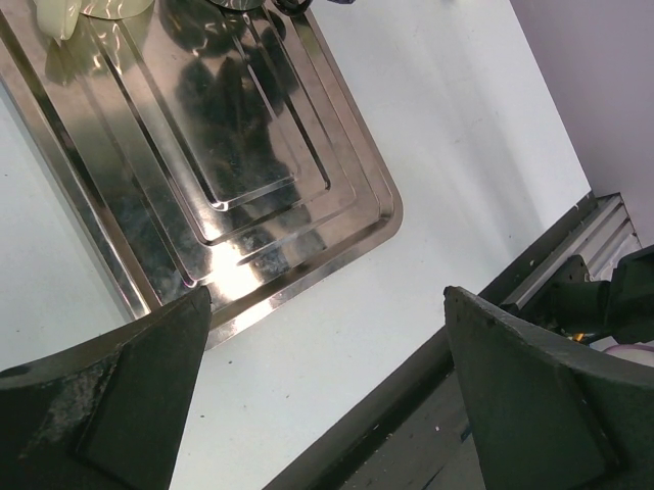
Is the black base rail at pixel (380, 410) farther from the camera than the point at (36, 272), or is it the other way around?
The black base rail at pixel (380, 410) lies farther out.

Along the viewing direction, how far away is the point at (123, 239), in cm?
Looks like 26.4 cm.

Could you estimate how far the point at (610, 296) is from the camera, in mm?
433 mm or so.

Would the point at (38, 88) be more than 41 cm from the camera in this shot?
no

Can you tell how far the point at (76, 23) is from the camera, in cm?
The depth is 27.7 cm.

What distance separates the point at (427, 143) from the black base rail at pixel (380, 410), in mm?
Best guess: 287 mm.

